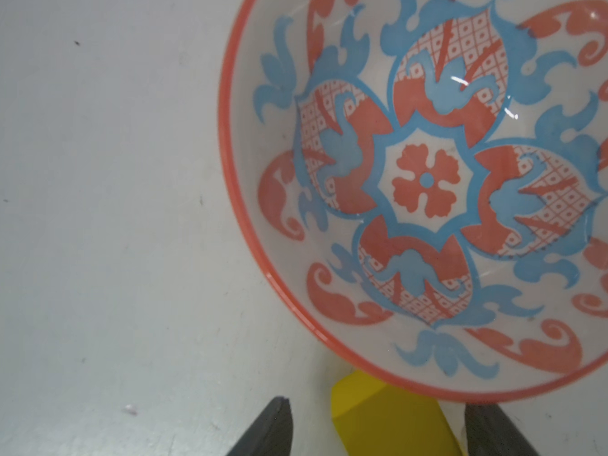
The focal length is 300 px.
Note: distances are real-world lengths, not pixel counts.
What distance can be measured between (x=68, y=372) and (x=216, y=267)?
0.059 metres

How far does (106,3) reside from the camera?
142 millimetres

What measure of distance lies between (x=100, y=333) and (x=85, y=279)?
19 millimetres

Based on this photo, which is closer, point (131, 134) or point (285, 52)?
point (285, 52)

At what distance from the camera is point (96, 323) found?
12.4 centimetres

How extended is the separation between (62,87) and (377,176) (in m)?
0.126

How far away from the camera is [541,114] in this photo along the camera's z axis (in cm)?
10.1

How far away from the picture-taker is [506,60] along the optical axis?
10.1cm

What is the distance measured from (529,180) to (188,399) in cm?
15.1

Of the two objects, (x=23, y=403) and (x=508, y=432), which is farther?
(x=23, y=403)

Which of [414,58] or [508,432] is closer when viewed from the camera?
[508,432]

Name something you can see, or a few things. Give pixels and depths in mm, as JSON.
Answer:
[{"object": "patterned bowl", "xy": [457, 94], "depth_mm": 111}, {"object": "single yellow block", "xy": [396, 433], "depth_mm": 89}]

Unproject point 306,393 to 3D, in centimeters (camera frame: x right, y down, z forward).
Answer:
(0.2, 6.0, 11.8)

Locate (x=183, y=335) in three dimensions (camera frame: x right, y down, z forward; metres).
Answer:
(-0.044, 0.038, 0.123)

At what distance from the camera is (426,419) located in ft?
0.291

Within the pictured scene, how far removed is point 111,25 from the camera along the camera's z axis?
5.52 inches

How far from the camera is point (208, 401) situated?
119 millimetres

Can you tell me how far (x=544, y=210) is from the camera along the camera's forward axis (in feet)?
0.333
